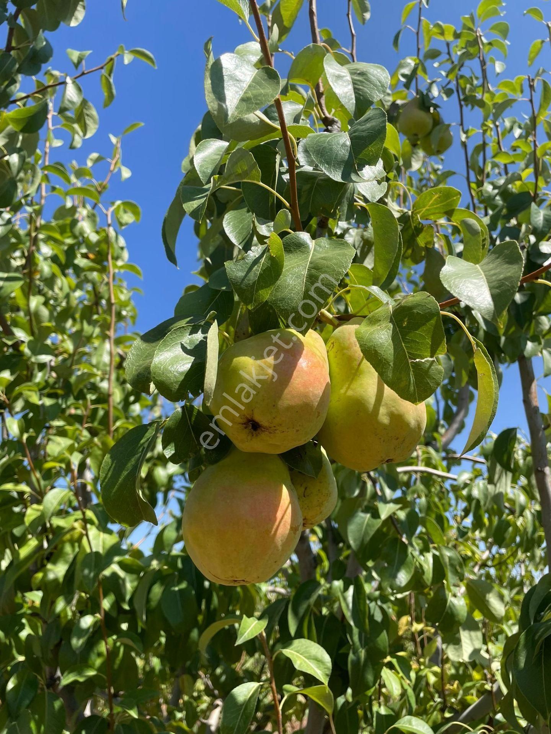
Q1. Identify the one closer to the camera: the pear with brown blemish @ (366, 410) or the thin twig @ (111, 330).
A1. the pear with brown blemish

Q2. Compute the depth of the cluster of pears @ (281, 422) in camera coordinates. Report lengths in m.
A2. about 0.437 m

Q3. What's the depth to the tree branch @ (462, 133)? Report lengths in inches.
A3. about 44.2 in

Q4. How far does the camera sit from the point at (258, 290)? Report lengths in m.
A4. about 0.432 m

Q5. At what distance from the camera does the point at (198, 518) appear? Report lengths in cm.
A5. about 46.5 cm

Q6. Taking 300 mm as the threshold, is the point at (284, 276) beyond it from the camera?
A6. yes

